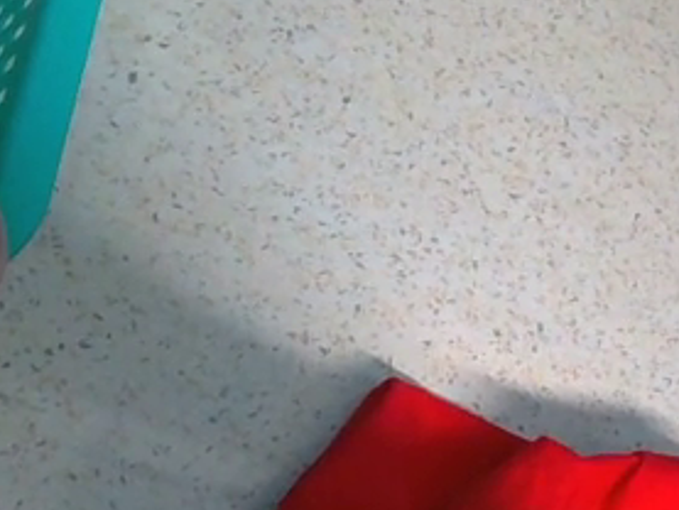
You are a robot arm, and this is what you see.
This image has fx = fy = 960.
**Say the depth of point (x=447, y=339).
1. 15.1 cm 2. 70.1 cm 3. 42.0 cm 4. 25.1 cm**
3. 42.0 cm

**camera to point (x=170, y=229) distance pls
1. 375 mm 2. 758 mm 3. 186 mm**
1. 375 mm

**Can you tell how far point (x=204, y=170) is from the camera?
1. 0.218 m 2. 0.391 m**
2. 0.391 m

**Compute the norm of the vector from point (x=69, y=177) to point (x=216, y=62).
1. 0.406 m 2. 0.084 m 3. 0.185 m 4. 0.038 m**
2. 0.084 m

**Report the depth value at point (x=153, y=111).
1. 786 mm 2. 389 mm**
2. 389 mm

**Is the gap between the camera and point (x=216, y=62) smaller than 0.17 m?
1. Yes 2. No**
2. No

